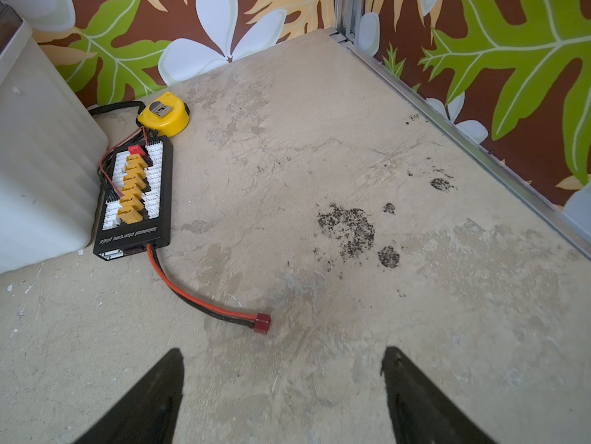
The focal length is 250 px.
Roughly how far is the spot at pixel <54, 415> from the spot at pixel <541, 104> in the actual scene?
A: 509 mm
B: 1377 mm
C: 2264 mm
D: 838 mm
A
How far does the spot at pixel <54, 415> lie from the point of view of this shot?
A: 182 mm
B: 268 mm
C: 123 mm
D: 84 mm
A
Taking depth into account, what's the distance between the spot at pixel <291, 215> and the spot at pixel <249, 418>?
A: 45 mm
B: 160 mm
C: 85 mm
D: 302 mm
B
Tell me the distance between the camera and the spot at pixel <249, 418>.
A: 176 mm
B: 256 mm
A
How far does the camera sit from the spot at pixel <291, 215>?
A: 253 mm
B: 134 mm
C: 71 mm
D: 477 mm
A
